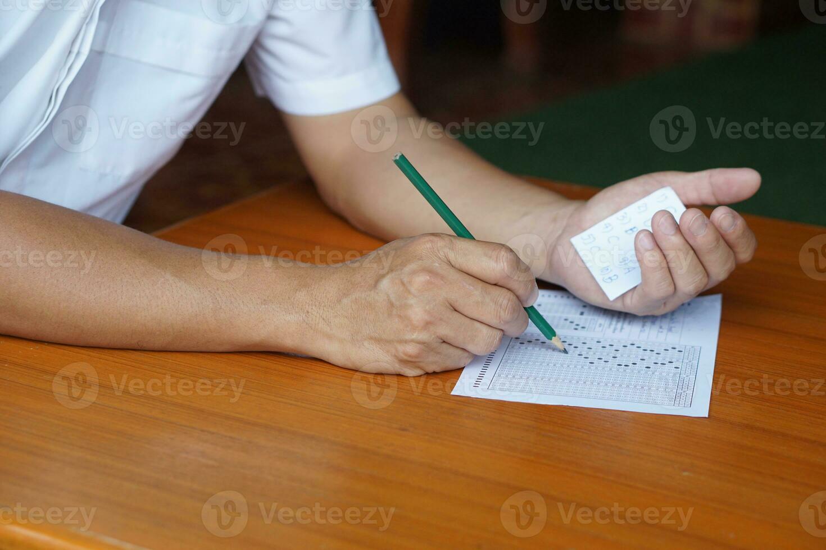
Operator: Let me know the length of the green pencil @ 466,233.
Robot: 15.7 cm
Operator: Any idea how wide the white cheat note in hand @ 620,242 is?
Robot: 4.5 cm
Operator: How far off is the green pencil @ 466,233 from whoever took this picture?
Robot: 80.8 cm
